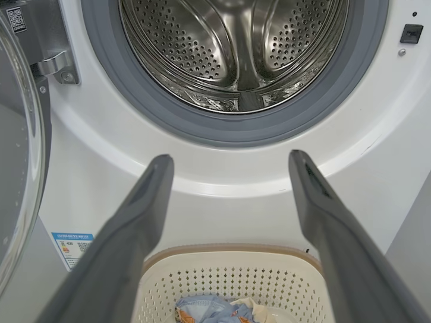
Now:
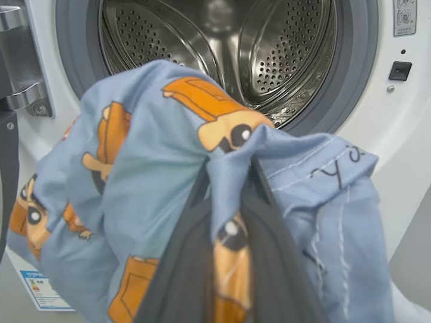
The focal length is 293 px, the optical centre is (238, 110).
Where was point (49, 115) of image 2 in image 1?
[76, 82]
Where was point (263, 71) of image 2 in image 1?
[276, 46]
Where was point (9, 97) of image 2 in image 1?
[40, 63]
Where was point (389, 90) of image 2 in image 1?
[400, 54]
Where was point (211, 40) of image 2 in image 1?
[224, 15]
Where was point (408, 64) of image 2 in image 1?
[420, 26]
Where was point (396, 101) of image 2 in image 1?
[407, 65]
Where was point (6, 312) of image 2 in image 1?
[39, 272]
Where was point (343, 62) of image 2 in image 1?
[354, 26]
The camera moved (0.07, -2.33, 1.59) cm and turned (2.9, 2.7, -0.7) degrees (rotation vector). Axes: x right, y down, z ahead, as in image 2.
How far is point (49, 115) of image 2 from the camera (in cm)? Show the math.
Same point in image 1: (76, 82)
Lens distortion: small
Corrected for the turn = (76, 82) rotated by (-2.9, -2.7, 0.7) degrees = (58, 94)
Parallax in y = 94 − 115 = -21 px
Pixels from centre = 94 − 110 = -16 px
Depth = (focal length × move down − pixels from centre × move ahead) / parallax = (293 × (-2.33) − (-16) × 1.59) / (-21) = (-682.69 − (-25.44)) / (-21) = -657.25 / (-21) = 31.3 cm
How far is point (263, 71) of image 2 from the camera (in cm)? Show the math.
Same point in image 1: (276, 46)
Lens distortion: small
Corrected for the turn = (276, 46) rotated by (-2.9, -2.7, 0.7) degrees = (262, 62)
Parallax in y = 62 − 71 = -9 px, too small to triangulate
Estimated depth ≈ 63.7 cm
